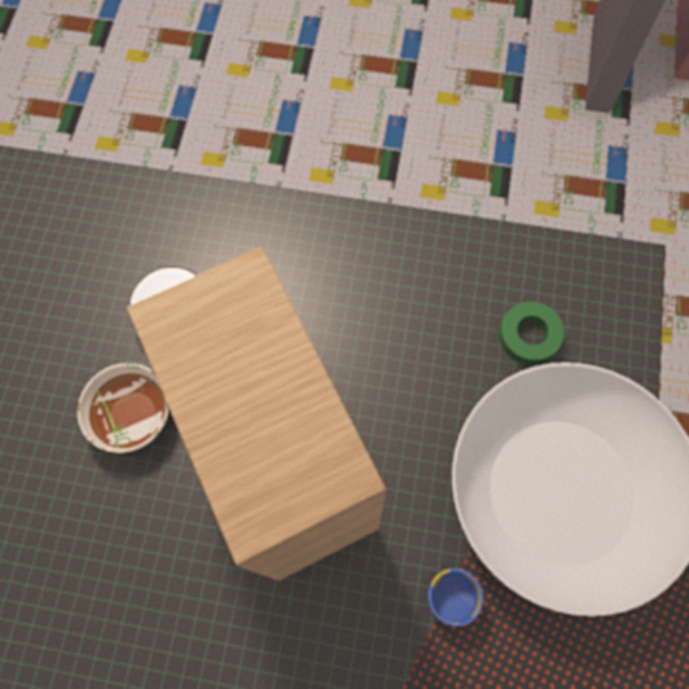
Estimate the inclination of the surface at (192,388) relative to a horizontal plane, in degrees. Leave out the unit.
0
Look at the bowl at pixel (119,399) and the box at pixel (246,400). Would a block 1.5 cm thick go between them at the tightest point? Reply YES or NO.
YES
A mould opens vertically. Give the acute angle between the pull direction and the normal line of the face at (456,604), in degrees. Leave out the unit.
0
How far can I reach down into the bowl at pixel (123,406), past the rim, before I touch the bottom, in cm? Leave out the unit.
3.2
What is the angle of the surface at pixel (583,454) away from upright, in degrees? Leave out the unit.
90
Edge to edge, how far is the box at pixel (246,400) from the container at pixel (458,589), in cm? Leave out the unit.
6.7
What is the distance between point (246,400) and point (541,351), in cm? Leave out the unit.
36.9
